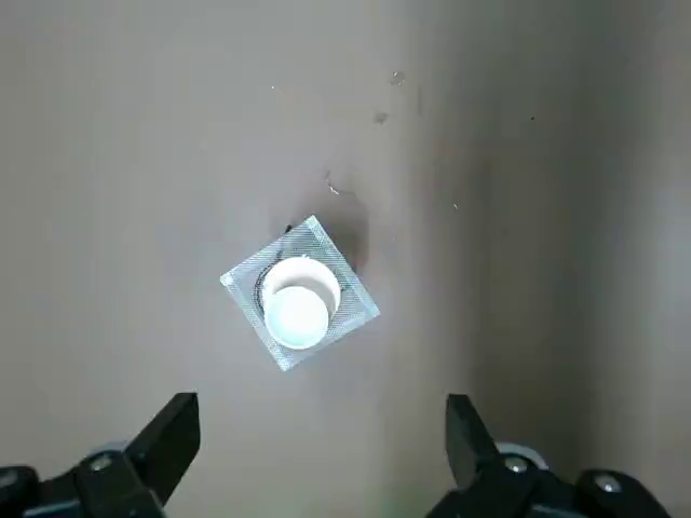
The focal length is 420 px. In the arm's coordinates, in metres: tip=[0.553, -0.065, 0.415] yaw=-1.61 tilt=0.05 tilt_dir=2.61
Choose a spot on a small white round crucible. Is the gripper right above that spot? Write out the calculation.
Small white round crucible: pixel (297, 308)
Spot straight below the gripper: (350, 267)
Offset right in the picture ≈ -0.054 m
Offset up in the picture ≈ -0.039 m
Picture right, in the arm's axes = (cos(yaw), sin(yaw)) = (cos(-1.61), sin(-1.61)) = (-0.039, -0.999)
Picture up, in the arm's axes = (-sin(yaw), cos(yaw)) = (0.999, -0.039)
Move = offset right × picture right + offset up × picture up = -0.054 × (-0.039, -0.999) + (-0.039) × (0.999, -0.039) = (-0.037, 0.055) m
Goal = tip + move = (0.553, -0.065) + (-0.037, 0.055) = (0.516, -0.010) m
Distance to move = √((-0.037)² + 0.055²) = 0.066 m
Lined up (within 0.02 m)? 0.066 ≥ 0.02, so no
